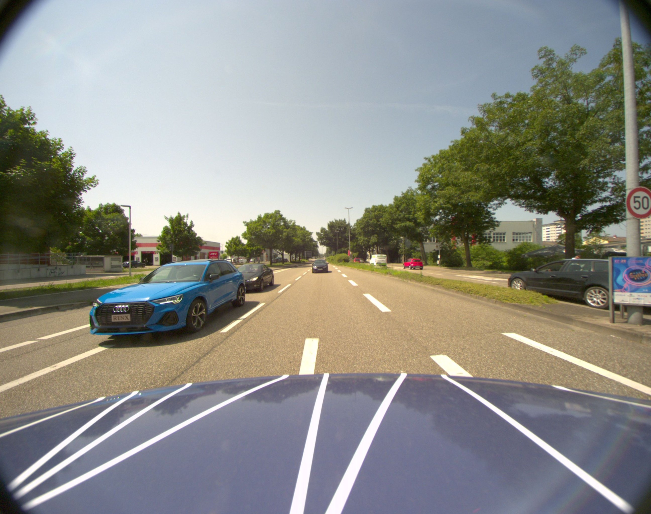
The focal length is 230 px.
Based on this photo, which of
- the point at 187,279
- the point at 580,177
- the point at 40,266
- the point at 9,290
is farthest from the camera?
the point at 40,266

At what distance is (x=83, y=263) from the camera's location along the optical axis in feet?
70.1

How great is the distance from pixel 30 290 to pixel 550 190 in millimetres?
31862

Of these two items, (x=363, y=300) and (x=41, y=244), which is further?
(x=41, y=244)

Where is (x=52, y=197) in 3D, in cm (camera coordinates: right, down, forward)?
(-1192, -269, 993)

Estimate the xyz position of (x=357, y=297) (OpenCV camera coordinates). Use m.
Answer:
(1.31, 1.58, 9.62)

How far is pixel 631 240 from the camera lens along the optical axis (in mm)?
22530

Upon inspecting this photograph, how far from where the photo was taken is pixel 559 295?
24.1 ft

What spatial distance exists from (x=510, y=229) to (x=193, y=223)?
84158 mm

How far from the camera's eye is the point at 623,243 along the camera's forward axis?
22560mm

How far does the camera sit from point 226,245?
5707 centimetres

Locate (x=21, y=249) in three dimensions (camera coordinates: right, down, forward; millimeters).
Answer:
(-12562, -420, 9399)

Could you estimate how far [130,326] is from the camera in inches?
161

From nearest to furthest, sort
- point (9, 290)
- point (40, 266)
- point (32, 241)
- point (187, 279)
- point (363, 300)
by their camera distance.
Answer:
point (187, 279) → point (363, 300) → point (32, 241) → point (9, 290) → point (40, 266)

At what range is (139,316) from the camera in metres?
4.14

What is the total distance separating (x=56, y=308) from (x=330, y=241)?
68.5 meters

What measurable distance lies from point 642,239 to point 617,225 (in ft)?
39.5

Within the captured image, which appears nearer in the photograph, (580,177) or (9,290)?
(9,290)

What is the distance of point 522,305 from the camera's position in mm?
6217

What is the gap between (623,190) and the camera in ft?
42.7

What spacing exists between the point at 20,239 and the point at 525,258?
4098cm

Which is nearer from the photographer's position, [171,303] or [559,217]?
[171,303]

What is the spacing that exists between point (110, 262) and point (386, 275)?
28022 mm
